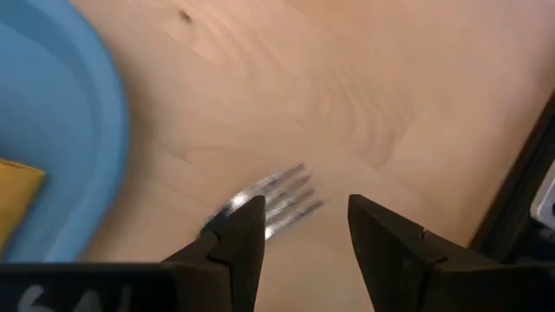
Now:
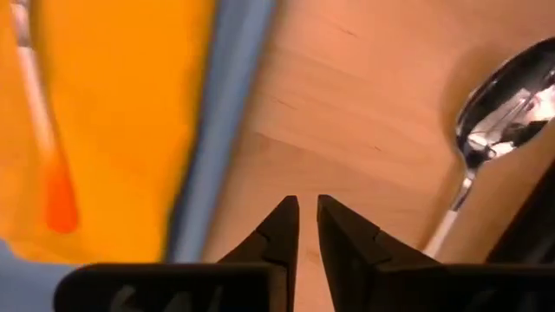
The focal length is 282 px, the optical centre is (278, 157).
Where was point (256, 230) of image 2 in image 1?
on the gripper
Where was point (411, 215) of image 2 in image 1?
out of view
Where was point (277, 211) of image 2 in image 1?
on the gripper
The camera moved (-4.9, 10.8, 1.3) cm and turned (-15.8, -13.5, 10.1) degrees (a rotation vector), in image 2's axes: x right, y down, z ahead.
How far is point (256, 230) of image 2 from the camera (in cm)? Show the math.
Same point in image 1: it moves with the camera, so can't triangulate
Depth ≈ 7.3 cm
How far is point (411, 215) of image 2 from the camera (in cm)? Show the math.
Same point in image 1: out of view, so can't triangulate
Depth ≈ 17.4 cm
